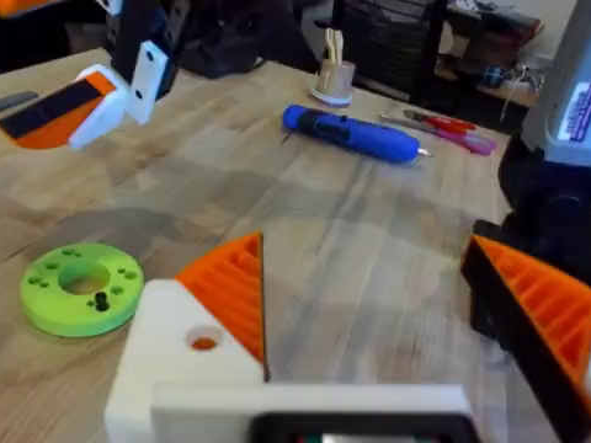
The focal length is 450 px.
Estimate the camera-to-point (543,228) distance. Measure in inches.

Approx. 17 inches

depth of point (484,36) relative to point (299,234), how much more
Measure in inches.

Approx. 49 inches

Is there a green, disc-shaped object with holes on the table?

Yes, there is.

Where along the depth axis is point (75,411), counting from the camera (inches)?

Approx. 11 inches

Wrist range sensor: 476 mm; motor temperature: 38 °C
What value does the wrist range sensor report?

476 mm

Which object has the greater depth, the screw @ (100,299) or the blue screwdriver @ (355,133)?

The blue screwdriver

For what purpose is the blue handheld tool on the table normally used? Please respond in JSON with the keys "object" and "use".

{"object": "blue electric screwdriver", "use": "driving and removing screws"}

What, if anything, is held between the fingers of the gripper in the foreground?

The gripper in the foreground is not holding anything.

